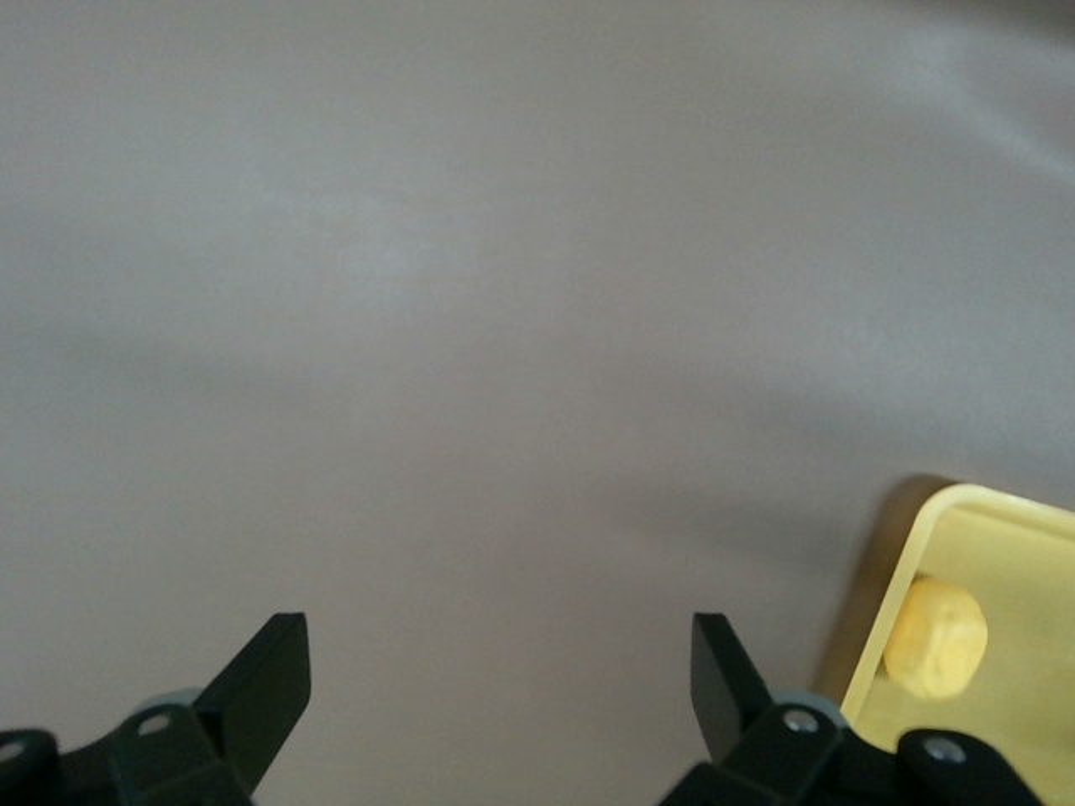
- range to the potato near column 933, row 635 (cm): 47.8
